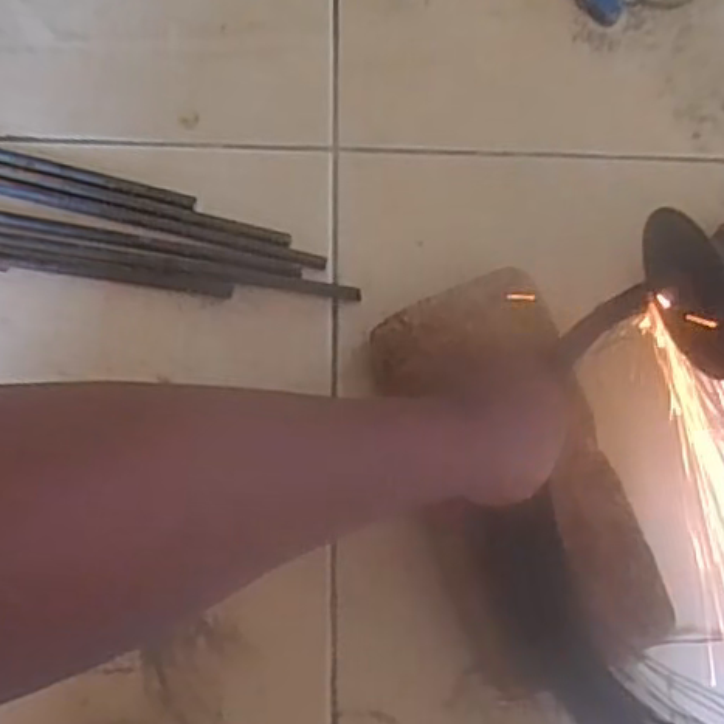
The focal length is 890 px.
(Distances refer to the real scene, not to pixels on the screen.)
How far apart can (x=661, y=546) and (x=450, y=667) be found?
0.14m

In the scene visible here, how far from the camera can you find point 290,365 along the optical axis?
0.54 meters

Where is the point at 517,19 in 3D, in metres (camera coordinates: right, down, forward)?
(0.102, -0.226, 0.580)

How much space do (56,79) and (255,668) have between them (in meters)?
0.38

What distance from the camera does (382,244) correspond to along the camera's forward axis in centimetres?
55.5

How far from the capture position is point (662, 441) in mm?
506

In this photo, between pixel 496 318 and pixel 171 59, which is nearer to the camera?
pixel 496 318

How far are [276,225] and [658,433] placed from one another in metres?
0.26

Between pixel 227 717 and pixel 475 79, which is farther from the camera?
pixel 475 79

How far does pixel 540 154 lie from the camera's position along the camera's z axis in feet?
1.87

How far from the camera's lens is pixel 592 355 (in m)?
0.49

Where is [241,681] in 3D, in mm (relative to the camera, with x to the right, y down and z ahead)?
(-68, 180, 501)

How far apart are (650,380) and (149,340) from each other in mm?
292

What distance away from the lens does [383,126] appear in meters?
0.57

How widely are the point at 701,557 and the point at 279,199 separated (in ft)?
1.08

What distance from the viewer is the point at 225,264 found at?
0.54 meters

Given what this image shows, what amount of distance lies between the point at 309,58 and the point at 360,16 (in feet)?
0.15

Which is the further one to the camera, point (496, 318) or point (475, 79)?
point (475, 79)

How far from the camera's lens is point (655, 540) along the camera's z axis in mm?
516

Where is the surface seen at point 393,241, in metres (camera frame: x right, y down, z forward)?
(0.019, -0.076, 0.556)

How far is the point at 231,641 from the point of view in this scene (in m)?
0.50
